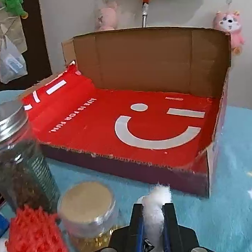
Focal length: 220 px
In this picture, how far from the camera is the short jar at <88, 212> (cm)?
Answer:
12.6
Which is nearer to us in this shot, point <55, 31> or point <138, 162>?
Answer:
point <138, 162>
I want the one farther from the camera, point <51, 2> or point <43, 245>.
Answer:
point <51, 2>
Estimate how far from the lens point <21, 130> is. [cm]
Answer:
16.4
How far away does point <7, 112> sit from the point where this was shot (cm)?
Answer:
16.2
Estimate the true distance between the short jar at <88, 212> and point <43, 245>. [cm]
Answer:
4.3
